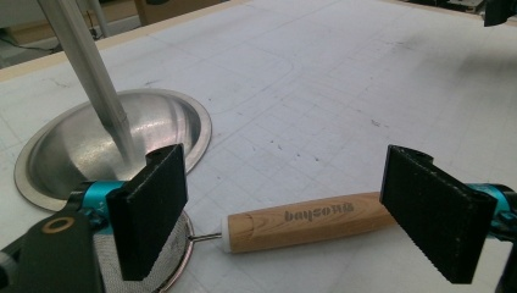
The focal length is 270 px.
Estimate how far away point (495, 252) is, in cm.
15.1
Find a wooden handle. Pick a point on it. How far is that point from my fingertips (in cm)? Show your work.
Where the fingertips would meet: pixel (281, 164), depth: about 11.4 cm
Wooden handle: pixel (305, 221), depth: about 14.5 cm
Ahead = object depth - fingertip depth = 14.5 - 11.4 = 3.1 cm
Right of the fingertips: about 1.6 cm
Down from the fingertips: about 3.4 cm
Straight-line distance = sqrt(ahead^2 + right^2 + down^2) = sqrt(3.1^2 + 1.6^2 + 3.4^2) = 4.9 cm
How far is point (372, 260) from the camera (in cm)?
14.7
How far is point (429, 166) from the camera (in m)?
0.078
